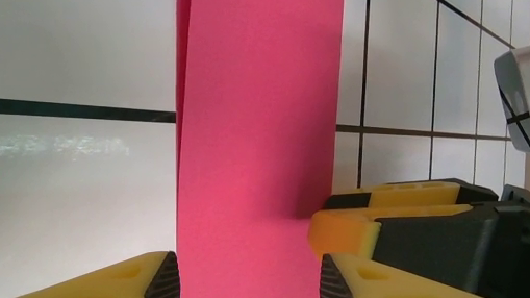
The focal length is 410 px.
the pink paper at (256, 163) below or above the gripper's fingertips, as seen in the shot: above
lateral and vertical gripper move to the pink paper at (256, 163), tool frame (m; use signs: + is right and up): (0.004, -0.021)
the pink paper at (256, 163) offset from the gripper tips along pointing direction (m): 0.079
